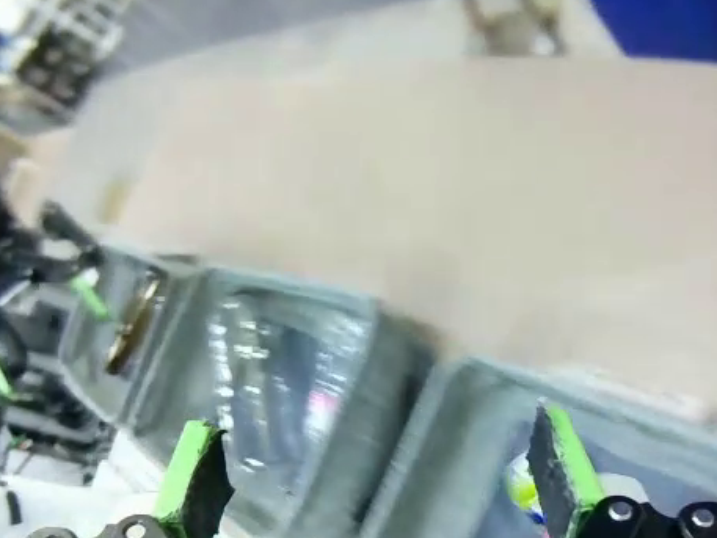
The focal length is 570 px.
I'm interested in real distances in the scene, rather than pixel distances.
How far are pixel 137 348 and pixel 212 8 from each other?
3224mm

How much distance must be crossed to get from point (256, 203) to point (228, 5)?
3011mm

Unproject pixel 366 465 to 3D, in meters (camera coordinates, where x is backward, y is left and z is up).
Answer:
(-0.438, -0.006, -0.157)

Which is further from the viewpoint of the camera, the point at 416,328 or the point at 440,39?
the point at 440,39

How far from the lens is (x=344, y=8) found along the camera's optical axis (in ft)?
7.923

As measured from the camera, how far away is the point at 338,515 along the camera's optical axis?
427 millimetres

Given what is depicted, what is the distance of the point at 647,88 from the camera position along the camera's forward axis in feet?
1.523

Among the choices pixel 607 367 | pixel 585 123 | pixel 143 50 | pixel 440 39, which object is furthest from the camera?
pixel 143 50

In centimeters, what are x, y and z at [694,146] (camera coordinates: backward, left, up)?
(-41.9, -28.4, 10.7)

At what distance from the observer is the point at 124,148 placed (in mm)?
3406

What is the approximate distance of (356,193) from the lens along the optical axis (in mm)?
649

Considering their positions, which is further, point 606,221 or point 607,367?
point 606,221

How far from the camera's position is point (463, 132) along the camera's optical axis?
58.4 centimetres

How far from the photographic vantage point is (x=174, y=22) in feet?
12.325

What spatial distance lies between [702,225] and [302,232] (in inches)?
17.53

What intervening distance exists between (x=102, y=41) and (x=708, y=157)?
5228 millimetres

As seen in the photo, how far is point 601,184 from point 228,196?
1.733 feet

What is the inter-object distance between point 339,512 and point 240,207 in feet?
1.561

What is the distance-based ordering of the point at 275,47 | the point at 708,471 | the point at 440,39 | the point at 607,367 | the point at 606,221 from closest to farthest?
the point at 708,471 → the point at 607,367 → the point at 606,221 → the point at 440,39 → the point at 275,47

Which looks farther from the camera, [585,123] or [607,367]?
[585,123]

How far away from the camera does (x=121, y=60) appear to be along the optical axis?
423.5cm

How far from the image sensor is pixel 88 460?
2.234 m

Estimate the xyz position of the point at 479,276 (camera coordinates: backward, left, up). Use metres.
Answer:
(-0.511, -0.110, -0.007)
